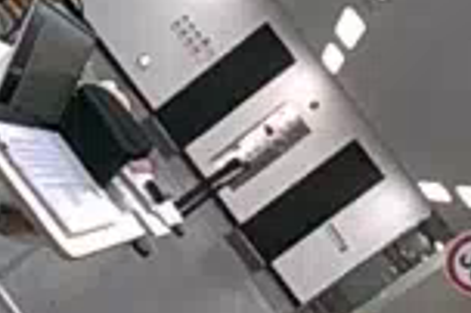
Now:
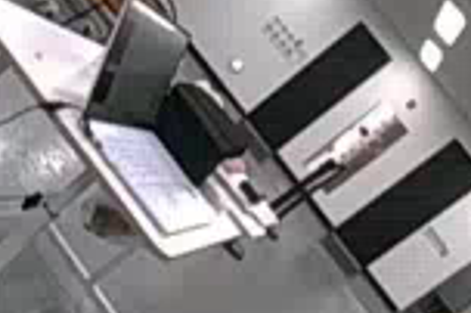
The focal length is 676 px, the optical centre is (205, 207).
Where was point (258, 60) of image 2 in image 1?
[166, 57]
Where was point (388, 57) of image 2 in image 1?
[293, 59]
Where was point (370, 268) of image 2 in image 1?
[274, 263]
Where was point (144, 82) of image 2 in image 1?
[49, 84]
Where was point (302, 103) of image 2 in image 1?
[209, 102]
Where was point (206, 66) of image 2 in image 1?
[114, 62]
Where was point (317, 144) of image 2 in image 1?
[223, 142]
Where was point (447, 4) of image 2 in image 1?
[348, 10]
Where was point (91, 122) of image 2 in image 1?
out of view
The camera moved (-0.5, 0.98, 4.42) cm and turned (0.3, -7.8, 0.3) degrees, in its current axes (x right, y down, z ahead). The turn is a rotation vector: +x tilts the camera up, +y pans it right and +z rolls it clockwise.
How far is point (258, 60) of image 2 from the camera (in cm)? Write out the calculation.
Same point in image 1: (166, 57)
Lens distortion: small
Without the rotation = (166, 57) rotated by (-0.3, 7.8, -0.3) degrees = (257, 60)
Parallax in x = 257 - 258 = -1 px, too small to triangulate
Depth by eye ≈ 876.1 cm
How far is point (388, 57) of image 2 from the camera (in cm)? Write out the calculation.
Same point in image 1: (293, 59)
Lens distortion: small
Without the rotation = (293, 59) rotated by (-0.3, 7.8, -0.3) degrees = (388, 58)
Parallax in y = 58 - 57 = 1 px, too small to triangulate
Depth by eye ≈ 875.8 cm
